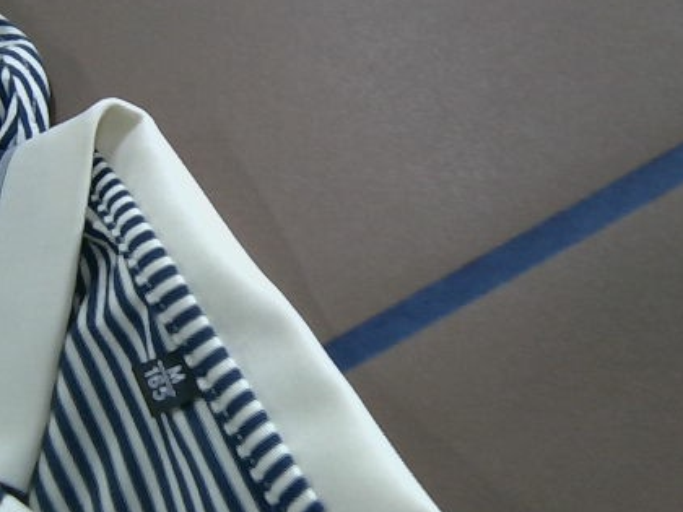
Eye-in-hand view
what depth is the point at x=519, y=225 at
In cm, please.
Approximately 20.4 cm.
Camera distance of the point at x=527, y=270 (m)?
Approximately 0.199 m.
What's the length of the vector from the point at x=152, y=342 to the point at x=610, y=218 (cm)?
Approximately 12.4 cm.
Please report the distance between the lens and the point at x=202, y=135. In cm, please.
Approximately 23.8 cm.
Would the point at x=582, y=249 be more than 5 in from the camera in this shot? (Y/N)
Y.
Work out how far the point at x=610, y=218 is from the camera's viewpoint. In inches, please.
Approximately 7.9 in.
